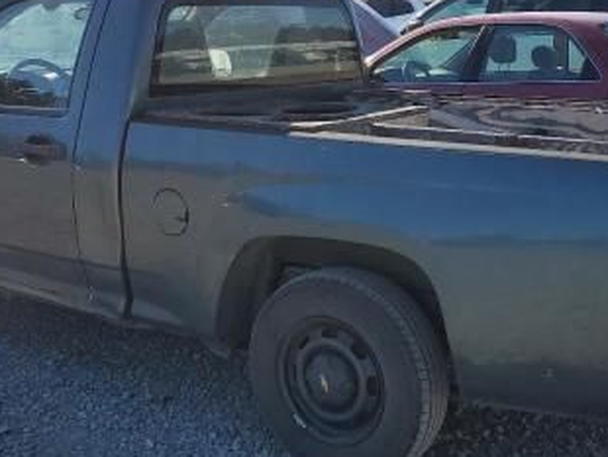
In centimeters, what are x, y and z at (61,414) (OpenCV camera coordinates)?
(-106, 81, 393)

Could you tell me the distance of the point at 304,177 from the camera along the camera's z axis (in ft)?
10.2

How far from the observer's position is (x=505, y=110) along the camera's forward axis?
447cm

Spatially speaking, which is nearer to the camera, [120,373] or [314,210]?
[314,210]

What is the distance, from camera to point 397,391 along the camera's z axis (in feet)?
10.0

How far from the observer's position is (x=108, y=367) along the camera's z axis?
14.5ft

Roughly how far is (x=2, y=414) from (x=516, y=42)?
190 inches

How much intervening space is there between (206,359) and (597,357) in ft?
7.55

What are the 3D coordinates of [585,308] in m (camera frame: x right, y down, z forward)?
(0.84, 0.24, 2.64)

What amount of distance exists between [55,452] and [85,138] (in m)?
1.27

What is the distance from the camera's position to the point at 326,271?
3197 mm

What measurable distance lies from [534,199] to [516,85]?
4440mm

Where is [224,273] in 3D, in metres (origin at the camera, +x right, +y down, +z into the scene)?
(-0.30, 0.17, 3.38)

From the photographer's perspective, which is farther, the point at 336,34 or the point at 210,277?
the point at 336,34

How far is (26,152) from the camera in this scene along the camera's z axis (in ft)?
12.7

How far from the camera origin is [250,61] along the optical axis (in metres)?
4.23

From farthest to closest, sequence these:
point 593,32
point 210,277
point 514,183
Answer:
1. point 593,32
2. point 210,277
3. point 514,183

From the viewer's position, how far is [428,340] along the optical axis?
301 cm

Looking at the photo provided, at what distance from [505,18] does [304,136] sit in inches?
172

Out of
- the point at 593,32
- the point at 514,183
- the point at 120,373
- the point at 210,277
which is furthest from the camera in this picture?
the point at 593,32

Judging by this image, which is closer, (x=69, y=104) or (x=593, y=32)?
(x=69, y=104)

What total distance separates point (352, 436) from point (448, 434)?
2.00ft

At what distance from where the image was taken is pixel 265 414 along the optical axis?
136 inches
